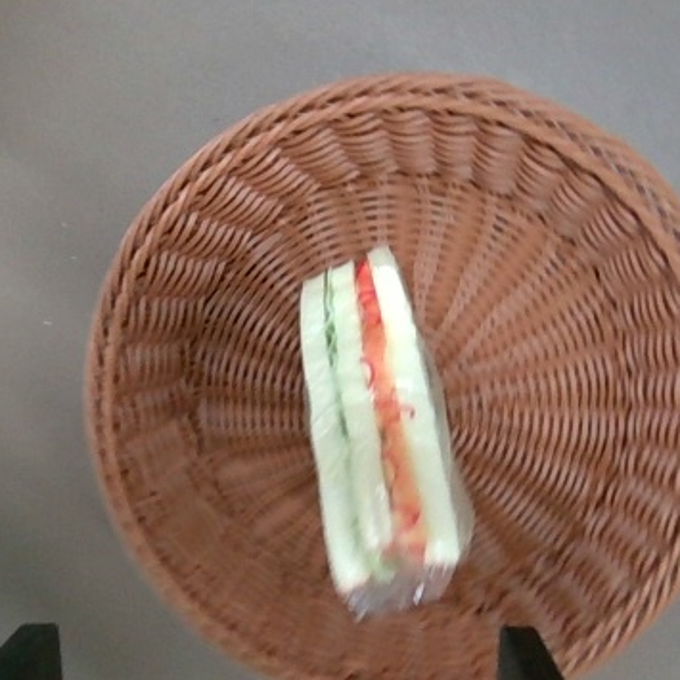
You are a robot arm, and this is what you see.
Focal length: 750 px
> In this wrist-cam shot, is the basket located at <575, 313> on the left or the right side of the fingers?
Right for the basket located at <575, 313>.
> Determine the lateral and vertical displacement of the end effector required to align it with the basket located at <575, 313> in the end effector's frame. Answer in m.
You'd move 0.124 metres to the right and 0.061 metres up.
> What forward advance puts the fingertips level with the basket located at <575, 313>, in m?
0.197 metres ahead.
